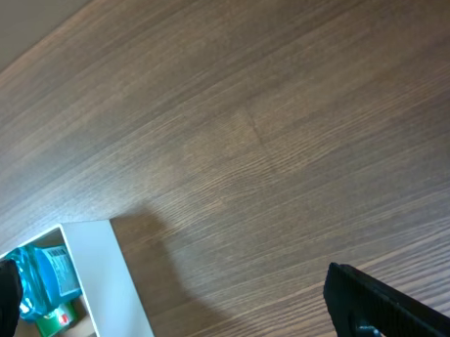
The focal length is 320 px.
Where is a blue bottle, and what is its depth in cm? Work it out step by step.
Location: (50, 282)
Opposite edges: (33, 245), (52, 309)
Span in the image = sqrt((52 - 33)^2 + (309 - 245)^2) = 67 px
Actual span: about 7.2 cm
Depth = focal length * actual span / span in the image = 320 * 7.2 / 67 = 34.4 cm
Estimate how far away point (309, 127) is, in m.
0.370
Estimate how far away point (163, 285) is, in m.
0.404
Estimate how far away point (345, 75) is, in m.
0.364
